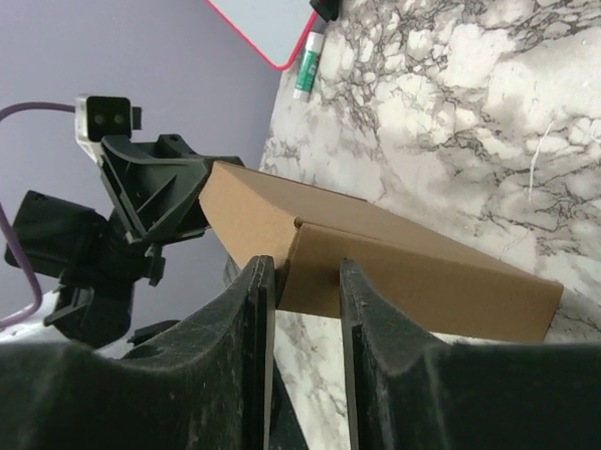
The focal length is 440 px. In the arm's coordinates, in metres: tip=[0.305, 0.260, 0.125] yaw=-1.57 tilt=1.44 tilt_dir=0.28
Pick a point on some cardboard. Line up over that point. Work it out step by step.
Cardboard: pixel (463, 293)
Spot straight below the gripper: (400, 277)
Gap right in the image: about 0.001 m
Gap up in the image: about -0.004 m
Image right, in the arm's axes = (cos(yaw), sin(yaw)) = (cos(-1.57), sin(-1.57)) = (0.001, -1.000)
Image up, in the arm's axes = (-sin(yaw), cos(yaw)) = (1.000, 0.001)
Move = gap right * image right + gap up * image up = 0.001 * (0.001, -1.000) + (-0.004) * (1.000, 0.001) = (-0.004, -0.001) m
New position = tip + move = (0.305, 0.260) + (-0.004, -0.001) = (0.301, 0.259) m
Distance to move = sqrt((-0.004)^2 + (-0.001)^2) = 0.004 m
Lined up before moving (within 0.02 m)? 0.004 < 0.02, so yes
